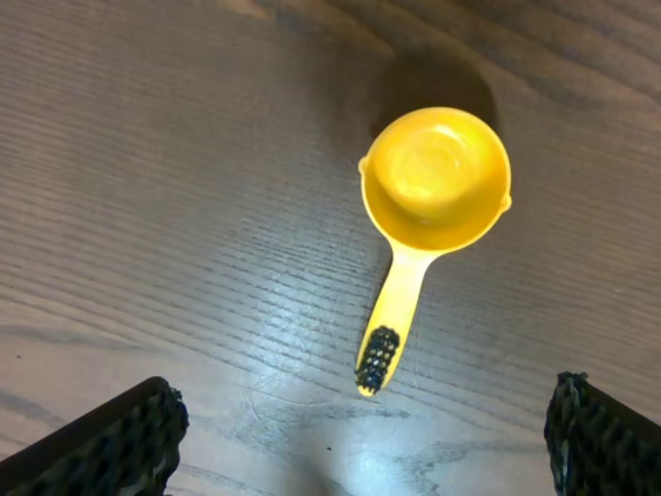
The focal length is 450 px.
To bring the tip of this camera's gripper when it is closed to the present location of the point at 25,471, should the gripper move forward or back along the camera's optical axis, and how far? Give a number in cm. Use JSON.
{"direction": "back", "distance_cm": 3.1}

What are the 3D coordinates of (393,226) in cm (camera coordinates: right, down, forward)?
(3.0, -1.0, 20.7)

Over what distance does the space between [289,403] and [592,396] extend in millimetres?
199

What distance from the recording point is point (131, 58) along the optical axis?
22.5cm

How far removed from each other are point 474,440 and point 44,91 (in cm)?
29.3

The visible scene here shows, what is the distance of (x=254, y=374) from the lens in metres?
0.26

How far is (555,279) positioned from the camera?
0.23 metres

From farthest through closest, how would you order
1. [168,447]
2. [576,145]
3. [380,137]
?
[576,145]
[380,137]
[168,447]

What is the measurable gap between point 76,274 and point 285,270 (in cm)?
11.3

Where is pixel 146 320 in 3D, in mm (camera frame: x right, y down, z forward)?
(-100, 40, 254)

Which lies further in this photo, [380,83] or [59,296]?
[59,296]

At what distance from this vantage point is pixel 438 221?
0.22m

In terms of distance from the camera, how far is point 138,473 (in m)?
0.09

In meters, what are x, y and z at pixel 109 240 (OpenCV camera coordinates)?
(-0.116, -0.004, 0.246)

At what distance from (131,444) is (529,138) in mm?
208

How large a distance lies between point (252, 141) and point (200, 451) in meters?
0.18

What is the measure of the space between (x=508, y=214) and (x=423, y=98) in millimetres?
73

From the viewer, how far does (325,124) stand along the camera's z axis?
22.3 centimetres

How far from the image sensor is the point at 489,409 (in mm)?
247

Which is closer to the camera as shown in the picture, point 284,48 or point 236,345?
point 284,48

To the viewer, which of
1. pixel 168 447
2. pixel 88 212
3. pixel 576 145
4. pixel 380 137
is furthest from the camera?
pixel 88 212

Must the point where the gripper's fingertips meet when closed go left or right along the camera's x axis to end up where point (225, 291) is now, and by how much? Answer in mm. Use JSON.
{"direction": "left", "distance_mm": 64}

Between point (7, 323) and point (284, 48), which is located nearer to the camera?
point (284, 48)

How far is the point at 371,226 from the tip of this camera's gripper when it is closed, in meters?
0.14

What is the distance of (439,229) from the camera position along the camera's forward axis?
0.700 feet

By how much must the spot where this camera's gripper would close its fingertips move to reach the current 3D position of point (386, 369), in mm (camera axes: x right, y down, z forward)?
(22, 31, 142)

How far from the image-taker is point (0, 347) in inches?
10.46
